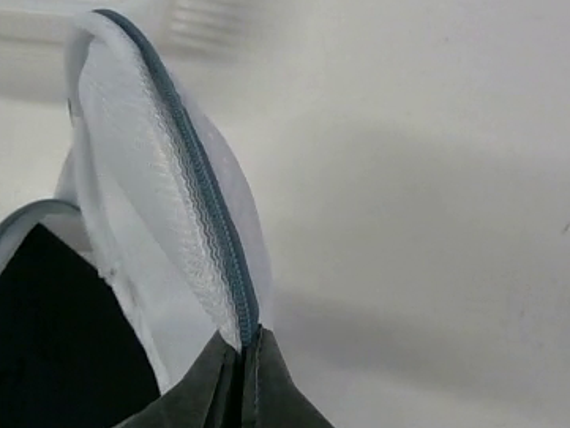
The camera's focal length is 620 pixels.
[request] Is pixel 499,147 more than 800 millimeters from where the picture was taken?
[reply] Nope
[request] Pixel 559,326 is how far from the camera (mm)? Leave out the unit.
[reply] 412
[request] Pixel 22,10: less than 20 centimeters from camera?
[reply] Nope
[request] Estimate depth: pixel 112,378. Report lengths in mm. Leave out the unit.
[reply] 371
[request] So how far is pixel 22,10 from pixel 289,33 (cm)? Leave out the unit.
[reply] 19.0
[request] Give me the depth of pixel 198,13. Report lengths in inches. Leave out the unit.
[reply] 19.1
